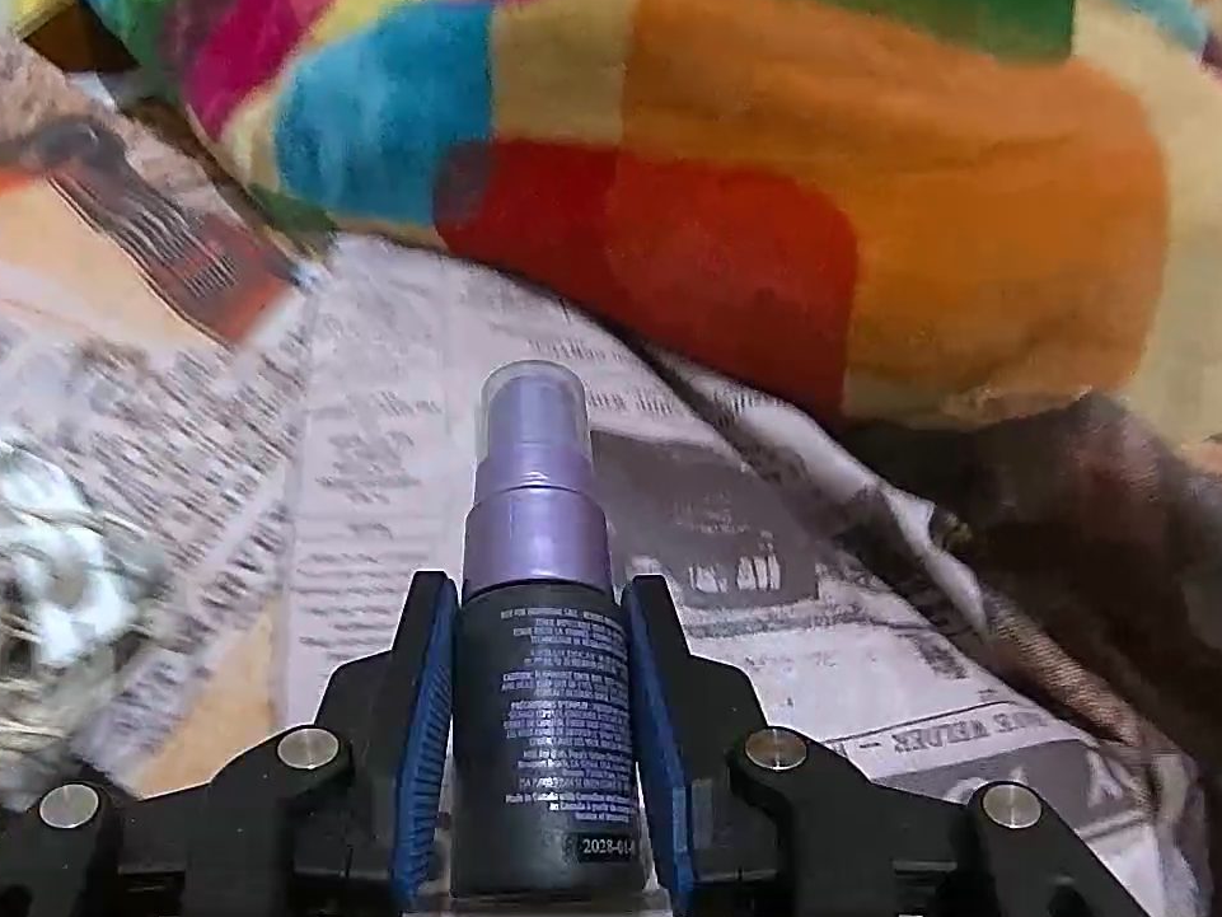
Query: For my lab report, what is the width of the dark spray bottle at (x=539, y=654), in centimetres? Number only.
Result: 2
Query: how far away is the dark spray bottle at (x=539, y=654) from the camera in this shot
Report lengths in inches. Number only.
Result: 4
